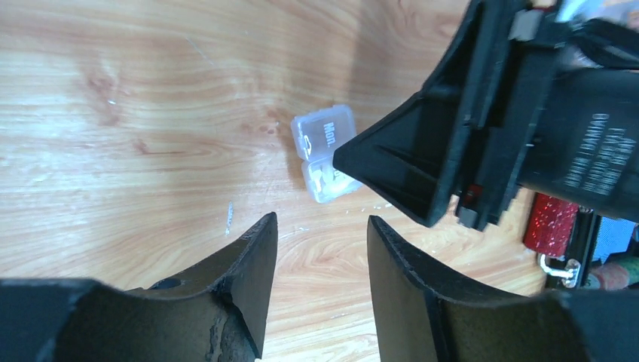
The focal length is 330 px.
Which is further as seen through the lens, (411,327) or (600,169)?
(600,169)

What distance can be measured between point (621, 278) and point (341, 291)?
1.427 ft

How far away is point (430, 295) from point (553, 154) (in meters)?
0.10

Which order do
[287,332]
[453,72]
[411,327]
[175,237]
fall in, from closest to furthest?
1. [411,327]
2. [453,72]
3. [175,237]
4. [287,332]

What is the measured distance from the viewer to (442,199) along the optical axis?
0.15m

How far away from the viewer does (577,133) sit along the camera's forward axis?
12.1cm

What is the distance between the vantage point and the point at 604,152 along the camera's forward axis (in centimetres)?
11.6

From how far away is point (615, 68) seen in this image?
129 millimetres

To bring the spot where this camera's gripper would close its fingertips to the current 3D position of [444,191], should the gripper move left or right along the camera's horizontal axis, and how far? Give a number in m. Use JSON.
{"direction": "right", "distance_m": 0.057}

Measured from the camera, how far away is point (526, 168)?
0.14 metres

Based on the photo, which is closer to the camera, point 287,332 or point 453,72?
point 453,72

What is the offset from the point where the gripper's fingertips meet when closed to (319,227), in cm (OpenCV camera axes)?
(-0.3, 1.5, 9.7)

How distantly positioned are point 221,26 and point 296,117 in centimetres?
6.7

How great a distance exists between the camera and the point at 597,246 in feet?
1.39

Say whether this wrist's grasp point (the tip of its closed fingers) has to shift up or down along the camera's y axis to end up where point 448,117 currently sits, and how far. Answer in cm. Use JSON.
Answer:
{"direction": "up", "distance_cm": 4.8}

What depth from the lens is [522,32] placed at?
111mm

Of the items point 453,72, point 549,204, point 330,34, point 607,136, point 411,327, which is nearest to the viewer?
point 411,327

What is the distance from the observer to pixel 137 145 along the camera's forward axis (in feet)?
0.59

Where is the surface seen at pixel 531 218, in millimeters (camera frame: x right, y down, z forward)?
(238, 40, 373)

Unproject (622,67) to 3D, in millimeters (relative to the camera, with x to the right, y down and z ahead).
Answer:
(120, -47, 130)

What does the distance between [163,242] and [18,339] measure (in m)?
0.18

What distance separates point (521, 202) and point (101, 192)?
15.44 inches

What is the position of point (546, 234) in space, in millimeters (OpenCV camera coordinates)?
(247, 56, 360)

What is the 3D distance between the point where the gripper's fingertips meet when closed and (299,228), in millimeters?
92

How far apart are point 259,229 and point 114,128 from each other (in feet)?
0.37

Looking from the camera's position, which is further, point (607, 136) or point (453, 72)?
point (453, 72)

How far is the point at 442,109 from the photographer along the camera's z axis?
0.484ft
